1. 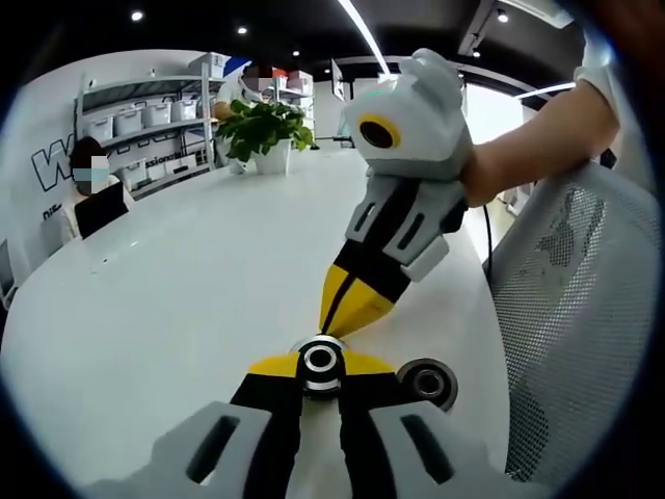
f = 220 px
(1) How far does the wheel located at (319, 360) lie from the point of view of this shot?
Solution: 12.5 cm
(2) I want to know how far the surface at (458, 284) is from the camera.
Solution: 20.4 cm
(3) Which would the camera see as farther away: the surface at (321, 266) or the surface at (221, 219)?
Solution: the surface at (221, 219)
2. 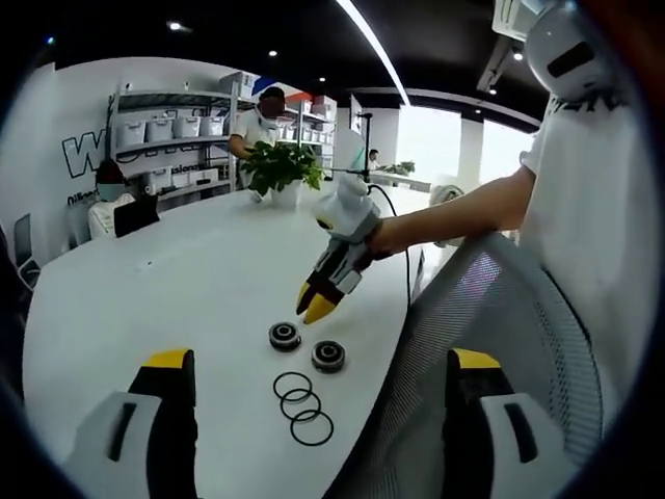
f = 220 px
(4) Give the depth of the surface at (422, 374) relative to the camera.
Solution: 22.5 cm
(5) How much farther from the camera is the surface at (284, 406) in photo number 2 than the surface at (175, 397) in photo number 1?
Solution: 9.2 cm
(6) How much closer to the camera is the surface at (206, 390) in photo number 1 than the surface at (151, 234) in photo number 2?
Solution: 50.8 cm
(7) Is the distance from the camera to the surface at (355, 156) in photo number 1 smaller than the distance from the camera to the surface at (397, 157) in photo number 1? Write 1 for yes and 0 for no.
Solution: 0
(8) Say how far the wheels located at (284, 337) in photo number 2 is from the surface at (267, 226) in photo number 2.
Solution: 51.7 cm
